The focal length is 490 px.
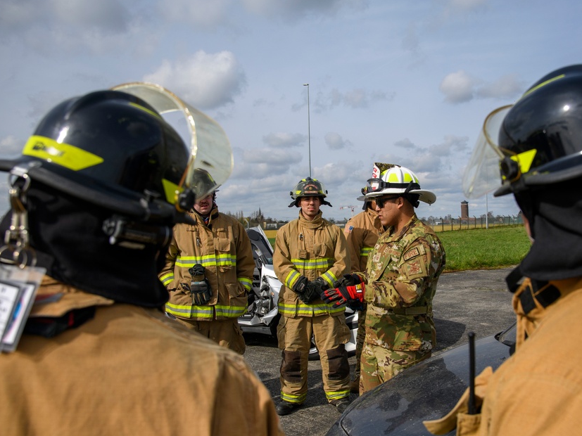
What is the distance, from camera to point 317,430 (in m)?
4.35

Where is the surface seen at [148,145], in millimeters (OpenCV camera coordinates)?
(-375, -190, 1298)

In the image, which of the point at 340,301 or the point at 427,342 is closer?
the point at 427,342

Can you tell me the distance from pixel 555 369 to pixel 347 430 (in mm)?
1849

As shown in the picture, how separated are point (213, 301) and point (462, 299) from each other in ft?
22.3

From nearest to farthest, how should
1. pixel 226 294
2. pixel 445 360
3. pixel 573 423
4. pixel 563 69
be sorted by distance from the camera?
pixel 573 423, pixel 563 69, pixel 445 360, pixel 226 294

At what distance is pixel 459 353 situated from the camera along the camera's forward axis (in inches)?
125

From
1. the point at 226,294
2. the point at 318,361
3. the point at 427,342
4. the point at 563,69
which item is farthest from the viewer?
the point at 318,361

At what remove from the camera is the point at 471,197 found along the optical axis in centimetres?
190

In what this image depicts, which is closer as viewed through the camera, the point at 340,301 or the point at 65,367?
the point at 65,367

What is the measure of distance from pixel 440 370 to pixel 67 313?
2.47 m

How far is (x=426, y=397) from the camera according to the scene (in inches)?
106

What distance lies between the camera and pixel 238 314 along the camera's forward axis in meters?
4.81

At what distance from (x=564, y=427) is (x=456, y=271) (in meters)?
14.7

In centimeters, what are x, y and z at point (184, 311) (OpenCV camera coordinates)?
(-101, 89, 466)

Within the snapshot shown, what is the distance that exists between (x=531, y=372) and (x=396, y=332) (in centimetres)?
285

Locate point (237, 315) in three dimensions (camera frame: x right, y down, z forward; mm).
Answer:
(-523, 958, 4802)

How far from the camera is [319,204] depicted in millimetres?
5582

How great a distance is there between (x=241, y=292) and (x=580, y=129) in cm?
397

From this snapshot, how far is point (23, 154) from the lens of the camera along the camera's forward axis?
1247 millimetres

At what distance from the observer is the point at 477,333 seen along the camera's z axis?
7.00 metres

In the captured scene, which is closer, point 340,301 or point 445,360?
point 445,360

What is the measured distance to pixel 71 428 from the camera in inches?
40.5
